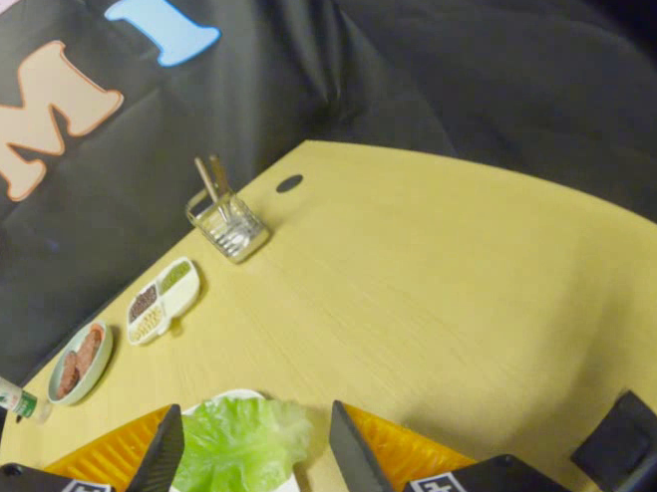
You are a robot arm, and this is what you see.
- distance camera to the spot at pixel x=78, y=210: 23.5 inches
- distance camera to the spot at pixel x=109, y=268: 26.6 inches
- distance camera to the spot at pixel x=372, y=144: 34.4 inches
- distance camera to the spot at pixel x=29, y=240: 21.5 inches
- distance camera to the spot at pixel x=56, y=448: 11.1 inches
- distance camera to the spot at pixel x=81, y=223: 24.0 inches
